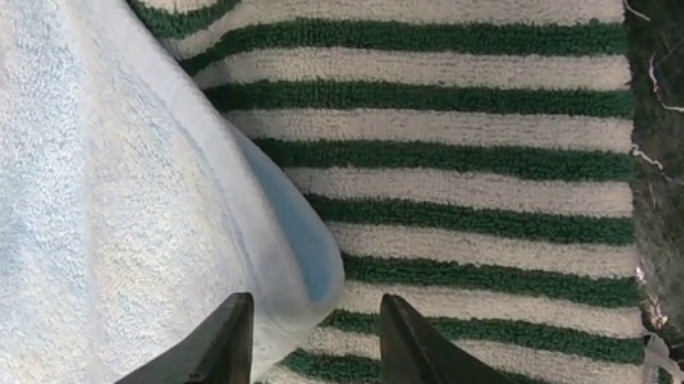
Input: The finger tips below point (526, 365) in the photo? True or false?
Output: False.
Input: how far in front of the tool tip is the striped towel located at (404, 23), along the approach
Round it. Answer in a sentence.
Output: In the gripper's forward direction, the gap from the tips to the striped towel located at (404, 23) measures 6 centimeters.
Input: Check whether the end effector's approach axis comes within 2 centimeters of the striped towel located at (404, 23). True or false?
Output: false
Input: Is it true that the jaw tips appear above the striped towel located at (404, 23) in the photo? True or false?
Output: False.
